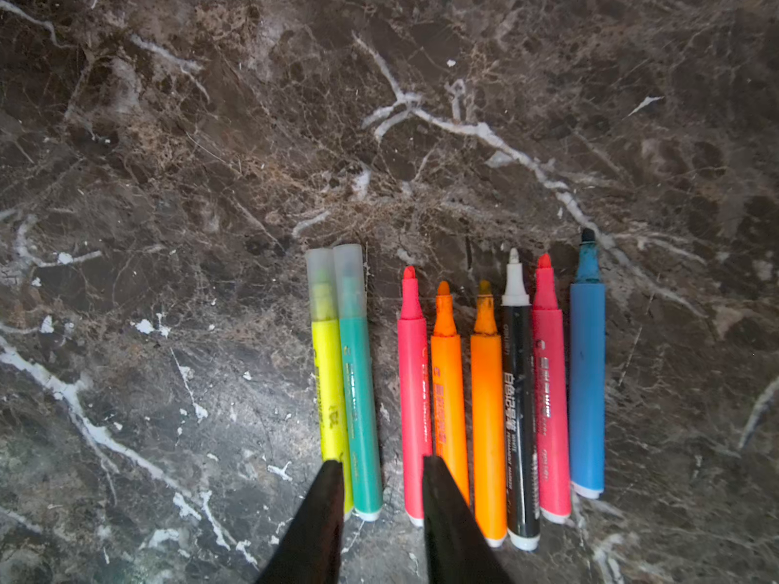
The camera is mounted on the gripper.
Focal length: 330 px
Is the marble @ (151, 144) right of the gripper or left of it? Left
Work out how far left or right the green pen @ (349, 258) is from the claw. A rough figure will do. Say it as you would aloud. Left two centimetres
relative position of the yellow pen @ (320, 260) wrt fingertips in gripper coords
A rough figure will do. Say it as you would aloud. Left three centimetres, up two centimetres and forward ten centimetres
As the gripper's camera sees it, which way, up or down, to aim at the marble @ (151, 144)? Up
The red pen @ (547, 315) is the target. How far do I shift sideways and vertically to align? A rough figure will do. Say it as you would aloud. Right eight centimetres and up one centimetre
